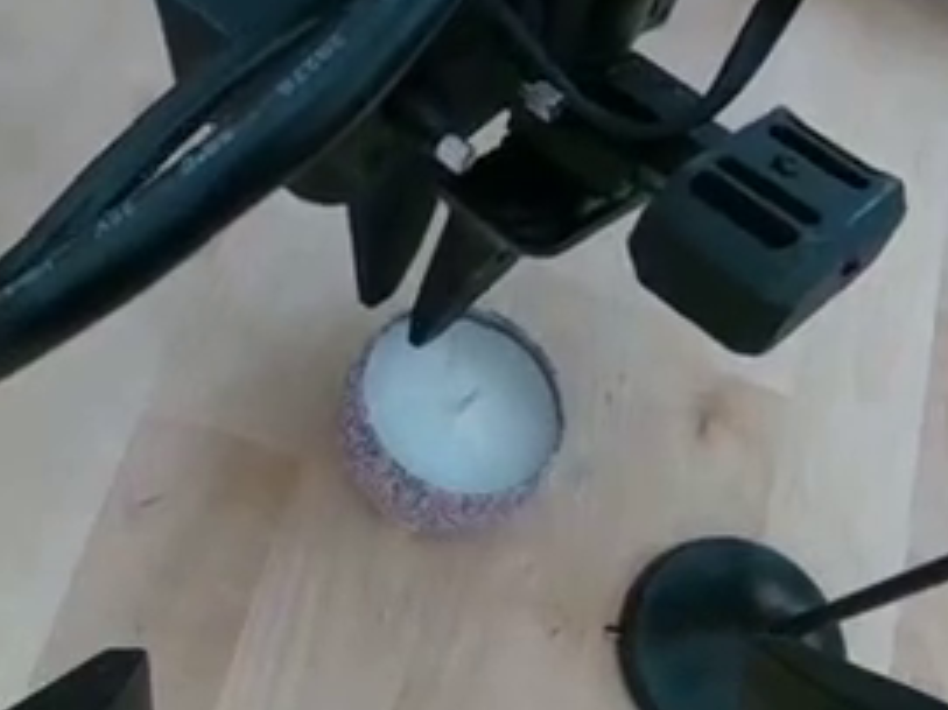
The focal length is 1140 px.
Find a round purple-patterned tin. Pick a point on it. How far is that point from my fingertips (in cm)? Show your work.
Where the fingertips would meet: pixel (436, 681), depth ≈ 11.0 cm
Round purple-patterned tin: pixel (449, 417), depth ≈ 30.6 cm
Forward = object depth − fingertip depth = 30.6 − 11.0 = 19.6 cm
Right of the fingertips ≈ 2.2 cm
Down from the fingertips ≈ -3.7 cm
Straight-line distance = √(forward² + right² + down²) = √(19.6² + 2.2² + (-3.7)²) = 20.1 cm
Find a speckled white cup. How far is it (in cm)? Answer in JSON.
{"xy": [418, 505], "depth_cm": 30.5}
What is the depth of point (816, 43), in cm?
41.9
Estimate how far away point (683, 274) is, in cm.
20.4
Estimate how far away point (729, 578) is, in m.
0.325
